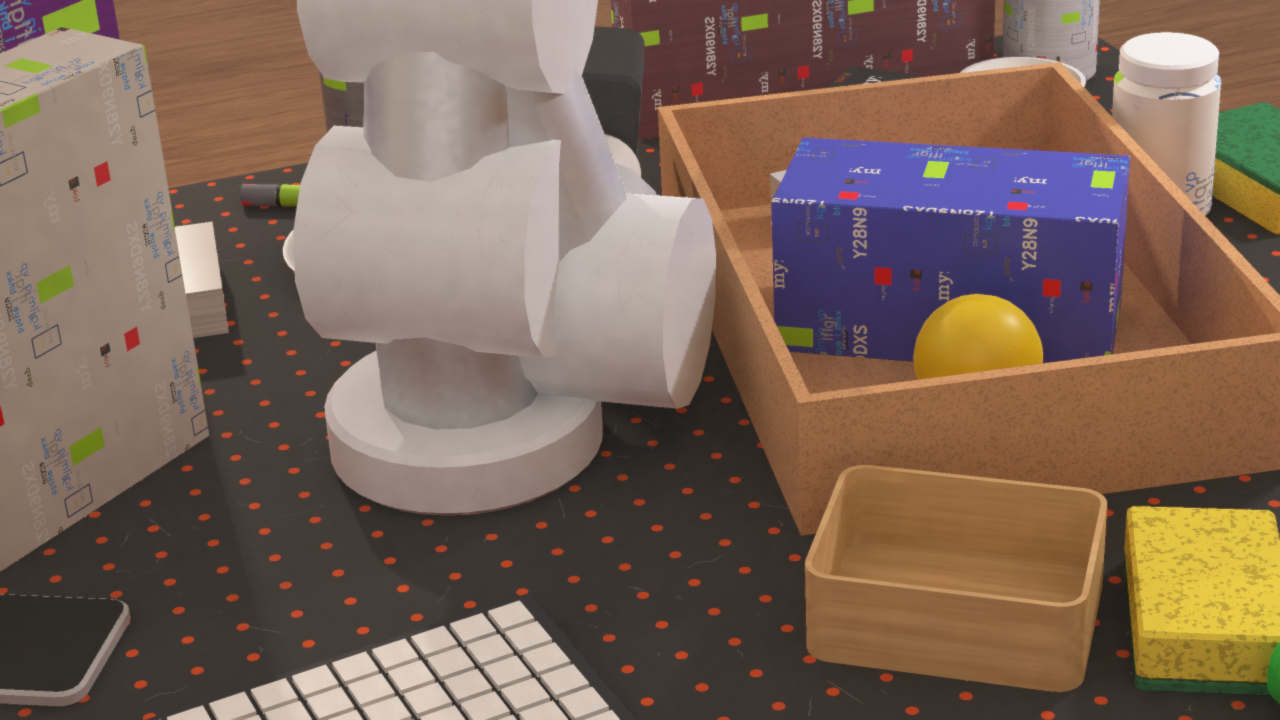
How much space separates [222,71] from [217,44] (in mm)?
120

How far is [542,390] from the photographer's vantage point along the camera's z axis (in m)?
1.165

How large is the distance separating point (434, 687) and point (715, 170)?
0.525m

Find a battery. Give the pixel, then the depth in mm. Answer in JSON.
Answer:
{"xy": [269, 195], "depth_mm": 1470}

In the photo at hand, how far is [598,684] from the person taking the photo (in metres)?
0.985

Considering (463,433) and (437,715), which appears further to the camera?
(463,433)

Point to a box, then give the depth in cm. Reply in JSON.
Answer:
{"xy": [945, 243], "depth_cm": 120.6}

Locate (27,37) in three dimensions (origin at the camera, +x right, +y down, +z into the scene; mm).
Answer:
(-357, -188, 1314)

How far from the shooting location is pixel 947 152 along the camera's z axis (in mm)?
1264

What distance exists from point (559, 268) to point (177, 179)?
2012 mm

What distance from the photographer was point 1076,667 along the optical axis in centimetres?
98.2

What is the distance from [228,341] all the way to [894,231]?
39.6 centimetres

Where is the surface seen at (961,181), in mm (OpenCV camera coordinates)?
(175, -97, 1229)

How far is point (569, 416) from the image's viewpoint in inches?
45.22

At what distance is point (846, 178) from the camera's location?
1.240 metres

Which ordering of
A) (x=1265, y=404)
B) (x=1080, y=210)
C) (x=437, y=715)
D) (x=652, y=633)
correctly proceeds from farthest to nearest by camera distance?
(x=1080, y=210), (x=1265, y=404), (x=652, y=633), (x=437, y=715)

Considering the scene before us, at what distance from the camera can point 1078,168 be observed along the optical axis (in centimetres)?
123.6

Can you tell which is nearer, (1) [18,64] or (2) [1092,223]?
(1) [18,64]

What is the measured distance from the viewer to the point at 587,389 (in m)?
1.152
